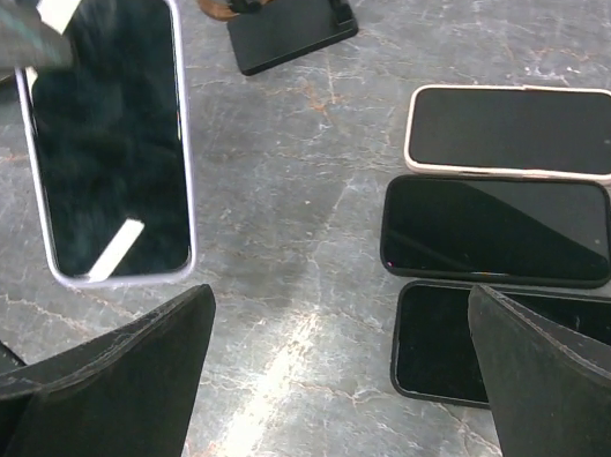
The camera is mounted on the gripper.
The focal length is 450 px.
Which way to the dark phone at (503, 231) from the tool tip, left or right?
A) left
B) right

B)

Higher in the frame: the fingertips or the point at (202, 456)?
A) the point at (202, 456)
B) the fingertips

B)

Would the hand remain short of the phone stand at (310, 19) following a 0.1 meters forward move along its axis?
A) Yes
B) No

A)

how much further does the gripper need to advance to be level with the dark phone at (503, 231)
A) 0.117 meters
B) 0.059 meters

A)

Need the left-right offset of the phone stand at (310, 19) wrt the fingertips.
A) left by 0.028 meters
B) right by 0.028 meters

A)

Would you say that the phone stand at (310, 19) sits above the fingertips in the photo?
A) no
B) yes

B)

